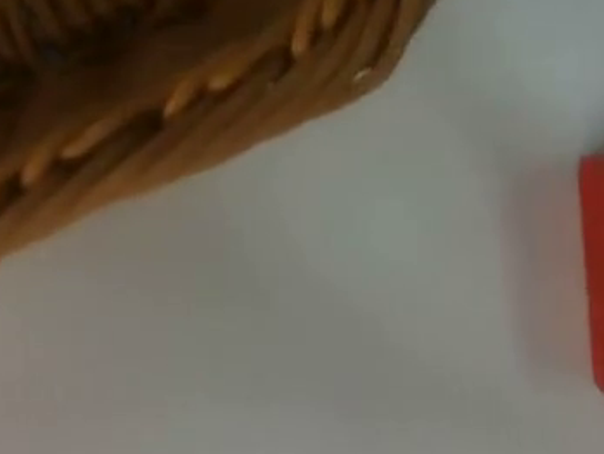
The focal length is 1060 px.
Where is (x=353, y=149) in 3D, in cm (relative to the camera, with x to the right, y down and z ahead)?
(1.1, -1.6, 22.5)

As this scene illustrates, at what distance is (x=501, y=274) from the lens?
22.3 centimetres

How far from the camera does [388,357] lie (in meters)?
0.226

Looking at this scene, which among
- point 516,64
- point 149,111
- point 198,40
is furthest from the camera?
point 516,64

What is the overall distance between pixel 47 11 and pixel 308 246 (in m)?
0.070

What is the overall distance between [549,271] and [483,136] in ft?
0.105

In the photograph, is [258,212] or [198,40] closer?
[198,40]

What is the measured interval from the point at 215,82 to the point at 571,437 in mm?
116

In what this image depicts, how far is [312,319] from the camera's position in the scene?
227 millimetres

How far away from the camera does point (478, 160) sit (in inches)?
8.78

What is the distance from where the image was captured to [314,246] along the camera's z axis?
227 mm

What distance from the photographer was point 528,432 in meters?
0.224

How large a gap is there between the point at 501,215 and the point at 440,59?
35 mm

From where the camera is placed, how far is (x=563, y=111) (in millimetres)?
221

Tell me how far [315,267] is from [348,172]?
2.2cm

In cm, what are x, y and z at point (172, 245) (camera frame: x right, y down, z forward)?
(-2.7, 0.4, 22.9)

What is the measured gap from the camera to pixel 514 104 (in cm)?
22.2

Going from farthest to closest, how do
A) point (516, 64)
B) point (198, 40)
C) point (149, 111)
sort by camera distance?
point (516, 64), point (198, 40), point (149, 111)

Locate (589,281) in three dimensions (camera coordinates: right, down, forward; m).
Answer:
(0.060, 0.011, 0.218)

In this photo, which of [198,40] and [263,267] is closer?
[198,40]

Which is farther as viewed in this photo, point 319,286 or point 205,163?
point 319,286

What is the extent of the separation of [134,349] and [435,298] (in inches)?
2.57

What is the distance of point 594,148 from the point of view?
0.725ft
